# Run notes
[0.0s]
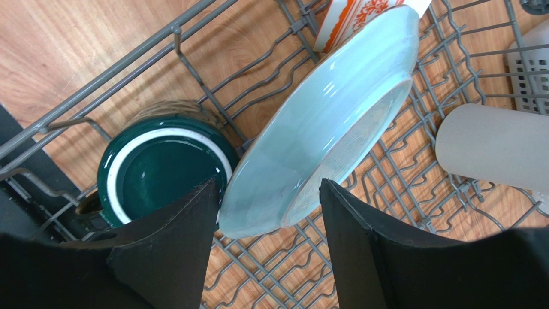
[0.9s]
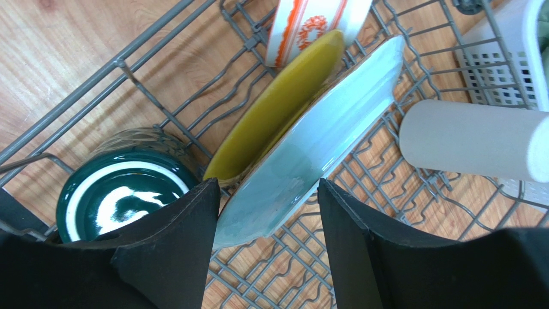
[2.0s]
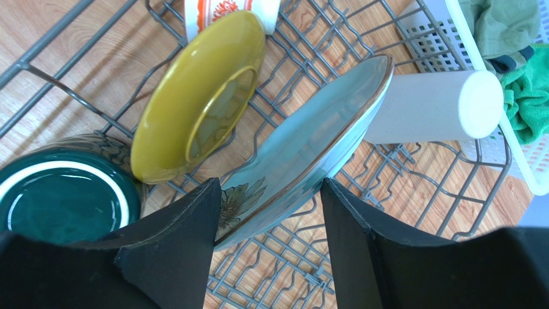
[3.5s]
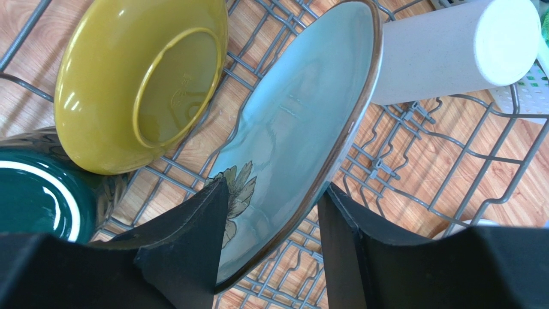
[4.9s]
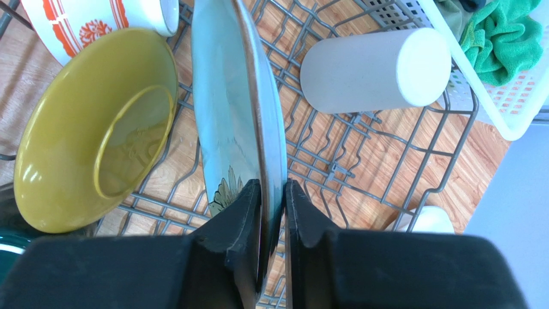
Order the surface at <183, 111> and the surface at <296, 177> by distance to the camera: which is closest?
surface at <183, 111>
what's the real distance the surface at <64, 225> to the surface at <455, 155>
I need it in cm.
38.5
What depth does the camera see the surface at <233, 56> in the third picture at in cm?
17.5
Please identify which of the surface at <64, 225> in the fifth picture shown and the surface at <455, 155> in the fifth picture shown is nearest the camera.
surface at <64, 225> in the fifth picture shown
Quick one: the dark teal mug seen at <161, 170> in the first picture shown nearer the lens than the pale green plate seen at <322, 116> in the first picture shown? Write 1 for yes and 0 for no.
0
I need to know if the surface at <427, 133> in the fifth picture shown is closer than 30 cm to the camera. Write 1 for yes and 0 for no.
0
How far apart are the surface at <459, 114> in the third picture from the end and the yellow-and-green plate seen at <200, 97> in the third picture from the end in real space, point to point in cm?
21.5
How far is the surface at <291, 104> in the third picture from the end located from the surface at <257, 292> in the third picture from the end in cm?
22.3
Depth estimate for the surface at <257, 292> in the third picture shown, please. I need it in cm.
32.3
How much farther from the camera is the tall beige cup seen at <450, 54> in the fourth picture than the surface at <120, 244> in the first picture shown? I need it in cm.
13.4
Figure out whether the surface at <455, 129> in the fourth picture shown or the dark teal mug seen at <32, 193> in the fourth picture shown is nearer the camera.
dark teal mug seen at <32, 193> in the fourth picture shown
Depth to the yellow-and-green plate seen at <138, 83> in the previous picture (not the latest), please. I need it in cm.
14.7
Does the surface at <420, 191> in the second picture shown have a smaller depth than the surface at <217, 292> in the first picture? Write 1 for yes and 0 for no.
0
